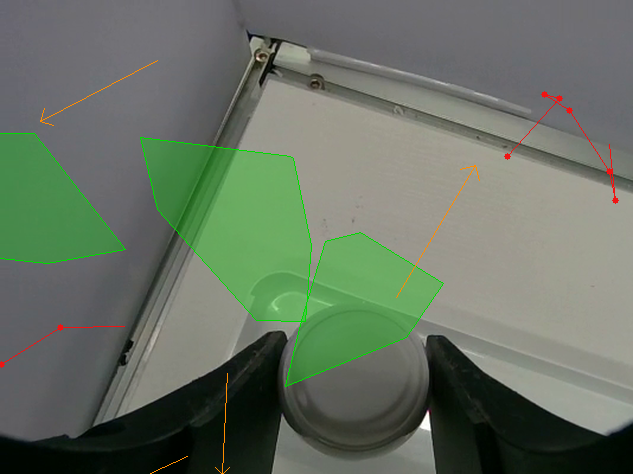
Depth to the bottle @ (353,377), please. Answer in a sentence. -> Measured from the camera, the bottle @ (353,377) is 114 millimetres away.
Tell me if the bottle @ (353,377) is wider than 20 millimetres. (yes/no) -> Yes
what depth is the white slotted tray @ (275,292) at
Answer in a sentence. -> The white slotted tray @ (275,292) sits 283 millimetres from the camera.
